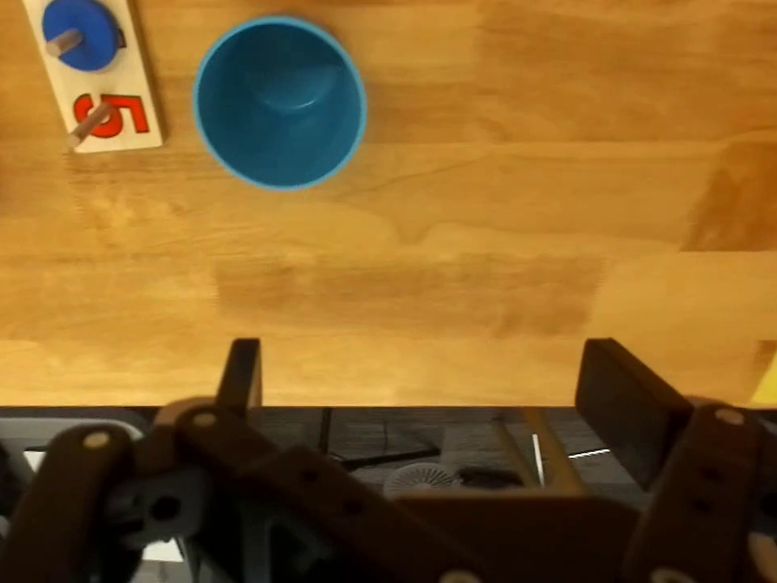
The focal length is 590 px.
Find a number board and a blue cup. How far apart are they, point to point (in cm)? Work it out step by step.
Number board: at (103, 79), depth ≈ 33.0 cm
Blue cup: at (280, 103), depth ≈ 34.5 cm
Offset in the image plane ≈ 9.8 cm
Depth offset = 34.5 - 33.0 = 1.5 cm
Straight-line distance = √(offset in the image plane² + depth offset²) = √(9.8² + 1.5²) = 9.9 cm
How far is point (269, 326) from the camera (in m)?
0.44
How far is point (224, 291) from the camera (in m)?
0.43
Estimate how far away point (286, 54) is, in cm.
32.9
